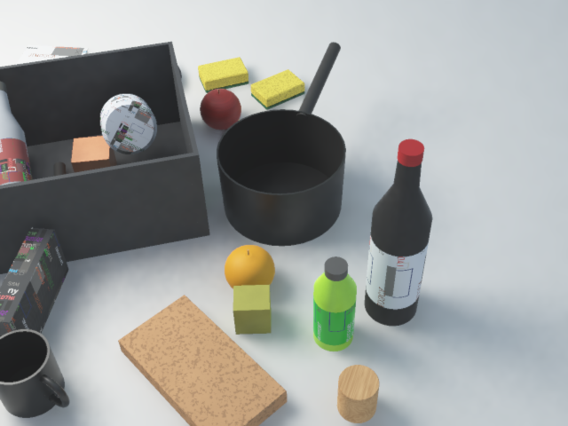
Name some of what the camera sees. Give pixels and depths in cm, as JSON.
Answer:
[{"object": "bottle", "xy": [334, 306], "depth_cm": 95.9}, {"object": "jar", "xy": [128, 124], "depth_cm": 118.0}]

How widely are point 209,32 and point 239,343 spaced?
0.798 meters

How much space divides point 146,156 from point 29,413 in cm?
51.0

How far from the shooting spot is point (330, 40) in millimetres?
1566

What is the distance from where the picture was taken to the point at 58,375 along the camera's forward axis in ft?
3.202

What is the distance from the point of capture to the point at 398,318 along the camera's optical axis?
104.7cm

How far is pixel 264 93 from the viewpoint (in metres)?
1.399

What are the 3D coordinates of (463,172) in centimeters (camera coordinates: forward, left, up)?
(127.7, -30.7, 6.9)

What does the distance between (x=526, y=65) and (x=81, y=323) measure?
3.241 feet

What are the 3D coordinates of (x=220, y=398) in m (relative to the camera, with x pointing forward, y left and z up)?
(0.953, 0.081, -0.237)

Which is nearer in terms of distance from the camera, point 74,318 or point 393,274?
point 393,274

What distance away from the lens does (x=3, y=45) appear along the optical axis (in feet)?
5.179

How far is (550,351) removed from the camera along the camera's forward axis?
1025 mm

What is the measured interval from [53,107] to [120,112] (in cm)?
19.5

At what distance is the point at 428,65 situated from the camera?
1.496 metres

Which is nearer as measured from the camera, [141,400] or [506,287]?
[141,400]

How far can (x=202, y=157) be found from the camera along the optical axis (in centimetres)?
131.8

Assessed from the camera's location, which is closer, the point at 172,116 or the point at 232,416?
the point at 232,416
